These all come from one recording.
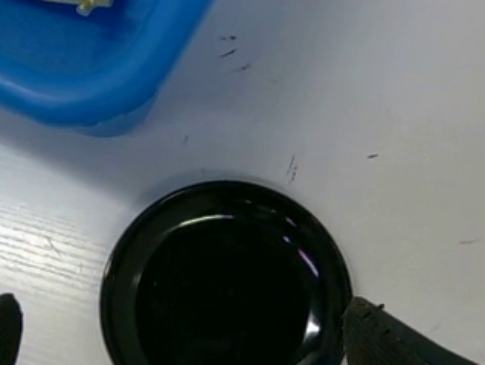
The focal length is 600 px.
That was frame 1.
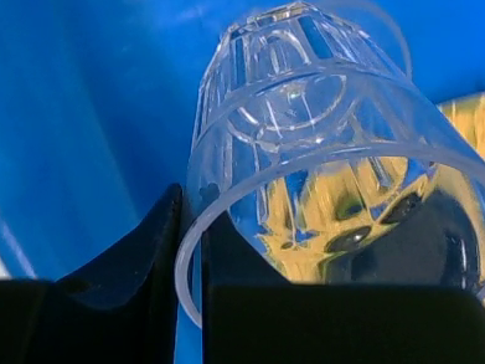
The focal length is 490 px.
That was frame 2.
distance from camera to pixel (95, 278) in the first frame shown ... 363 mm
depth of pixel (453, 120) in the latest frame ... 356 mm
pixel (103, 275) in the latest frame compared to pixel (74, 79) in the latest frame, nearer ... Pixel (103, 275) in the latest frame
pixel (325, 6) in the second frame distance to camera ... 302 mm
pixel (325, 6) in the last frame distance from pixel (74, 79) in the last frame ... 161 mm
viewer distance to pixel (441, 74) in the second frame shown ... 349 mm
